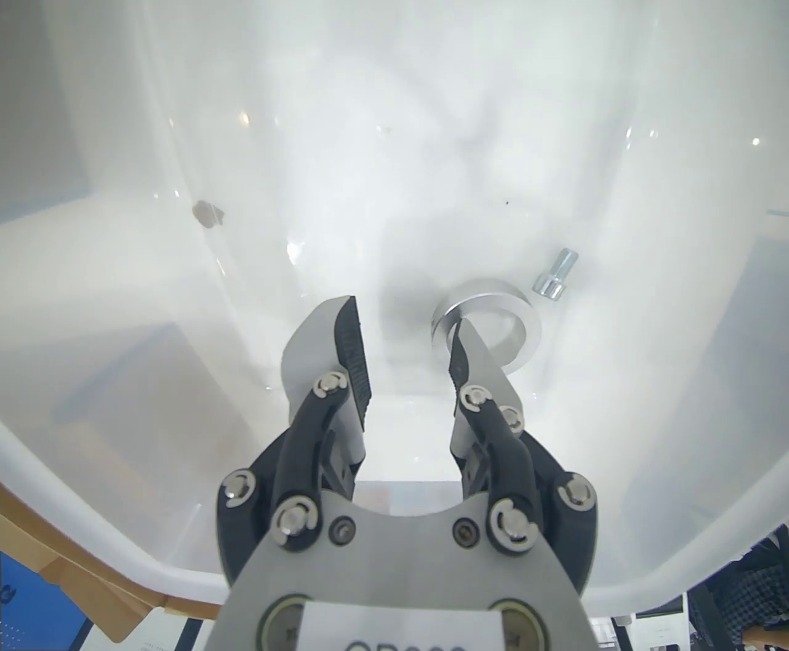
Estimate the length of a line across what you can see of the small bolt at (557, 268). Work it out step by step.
Physical size ≈ 2.3 cm
Edges: (544, 296), (568, 248)
Size in the image = √((568 - 544)² + (296 - 248)²) = 54 px
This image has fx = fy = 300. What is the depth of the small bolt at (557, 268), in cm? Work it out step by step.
Distance from the camera = focal length × physical size / size in the image = 300 × 2.3 / 54 = 12.8 cm
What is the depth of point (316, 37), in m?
0.093
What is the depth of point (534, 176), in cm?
11.3
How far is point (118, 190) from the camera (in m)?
0.100
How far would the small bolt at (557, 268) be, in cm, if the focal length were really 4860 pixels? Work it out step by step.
Distance from the camera = focal length × physical size / size in the image = 4860 × 2.3 / 54 = 207.0 cm
